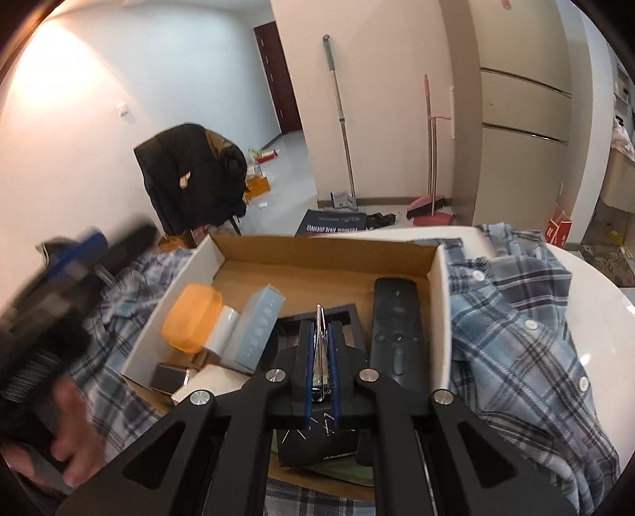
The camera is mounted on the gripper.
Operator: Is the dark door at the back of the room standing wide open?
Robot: No, it looks closed.
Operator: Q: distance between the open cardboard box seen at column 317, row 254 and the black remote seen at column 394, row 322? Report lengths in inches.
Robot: 3.9 inches
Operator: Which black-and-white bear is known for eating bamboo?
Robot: The giant panda.
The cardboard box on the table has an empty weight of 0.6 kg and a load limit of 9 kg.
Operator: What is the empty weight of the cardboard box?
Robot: The cardboard box weighs 0.6 kg when empty.
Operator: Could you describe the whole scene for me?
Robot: An open box holding a black remote, an orange-topped container and other small items sits on a plaid shirt spread over a white table, with dark gripper parts in the foreground. Behind it is a white-walled room with a dark jacket draped over a chair, a long-handled tool and a broom with a dustpan leaning against the wall, and a dark door at the back. At the left edge, a hand is blurred next to a dark device.
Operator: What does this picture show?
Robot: It shows a gripper reaching over an open box of small household items that rests on a plaid shirt on a white table.
